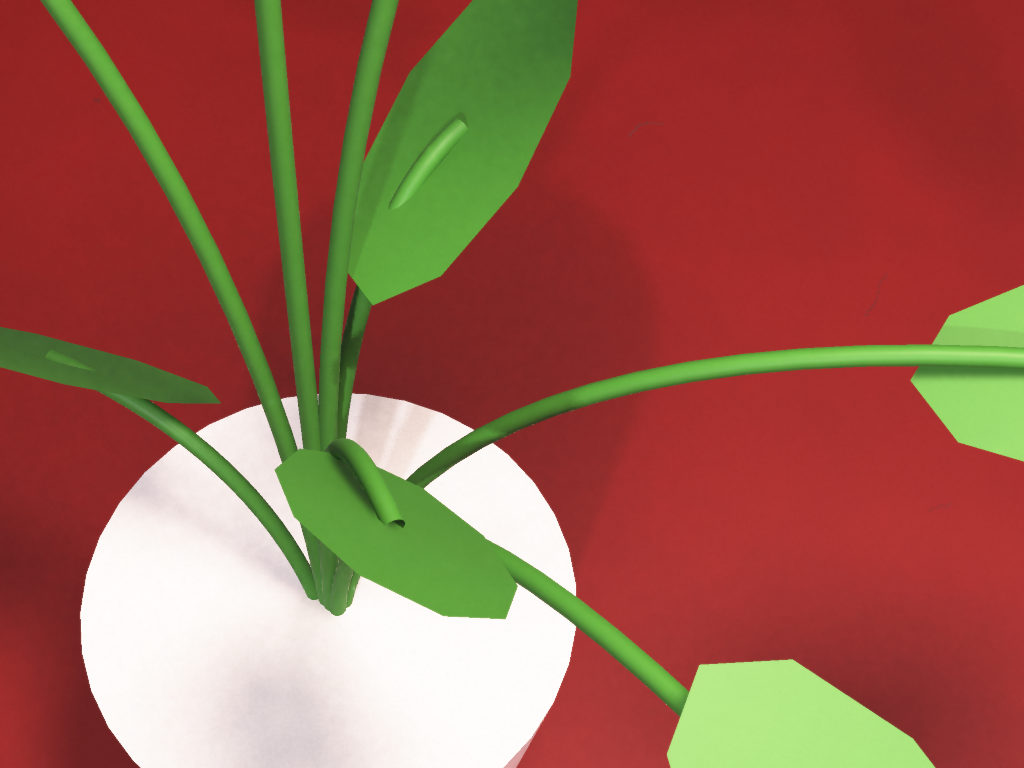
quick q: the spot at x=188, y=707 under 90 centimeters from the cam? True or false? True
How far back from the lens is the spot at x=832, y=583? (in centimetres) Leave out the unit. 56.9
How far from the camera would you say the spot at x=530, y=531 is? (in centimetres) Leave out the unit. 45.6
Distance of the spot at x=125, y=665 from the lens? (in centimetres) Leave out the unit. 43.4
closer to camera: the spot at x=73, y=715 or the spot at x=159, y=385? spot at x=159, y=385
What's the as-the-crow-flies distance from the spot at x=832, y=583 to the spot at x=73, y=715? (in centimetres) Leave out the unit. 22.7
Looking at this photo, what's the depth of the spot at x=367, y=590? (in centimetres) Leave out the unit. 44.6
